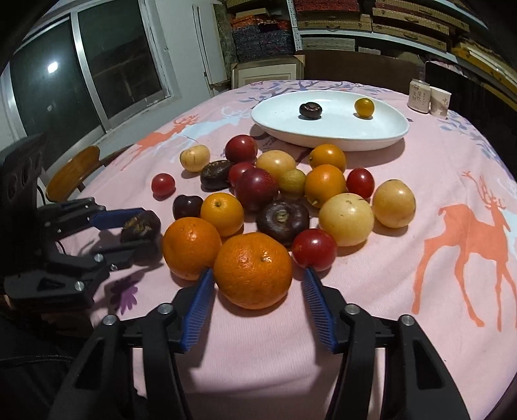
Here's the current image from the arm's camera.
1. Left or right: which way does the fruit at column 252, row 267 travel to reach the plate at column 340, row 127 in this shot?
Right
2. Horizontal direction for moving the plate at column 340, row 127 to the large orange at column 191, row 242? (left/right)
Left
3. Tell me whether the fruit at column 252, row 267 has to head closer to the camera or farther from the camera to reach the plate at column 340, row 127.
Farther
